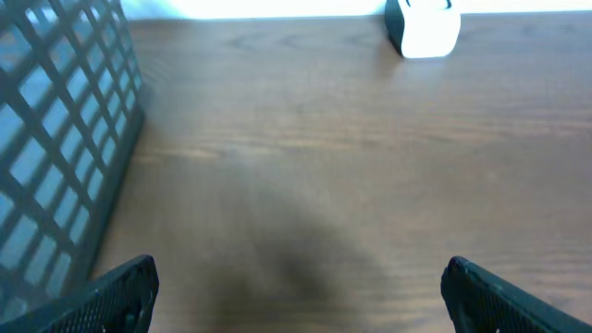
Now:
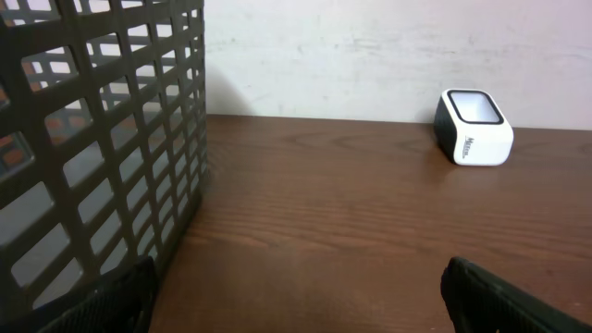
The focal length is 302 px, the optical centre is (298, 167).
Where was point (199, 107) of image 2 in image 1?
[113, 11]
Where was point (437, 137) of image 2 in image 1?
[387, 28]
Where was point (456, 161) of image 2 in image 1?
[404, 54]
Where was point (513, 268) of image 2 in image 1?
[445, 152]
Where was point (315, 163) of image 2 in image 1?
[262, 67]
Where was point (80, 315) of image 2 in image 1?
on the gripper
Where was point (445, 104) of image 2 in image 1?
out of view
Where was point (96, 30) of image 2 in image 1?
out of view
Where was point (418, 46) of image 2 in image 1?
out of view
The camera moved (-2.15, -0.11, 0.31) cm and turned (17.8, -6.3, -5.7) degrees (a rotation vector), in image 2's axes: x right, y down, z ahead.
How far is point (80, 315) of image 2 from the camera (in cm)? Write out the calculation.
In image 1: it moves with the camera, so can't triangulate
Depth by eye ≈ 6.5 cm
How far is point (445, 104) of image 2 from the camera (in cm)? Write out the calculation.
In image 1: out of view, so can't triangulate
Depth by eye ≈ 49.1 cm
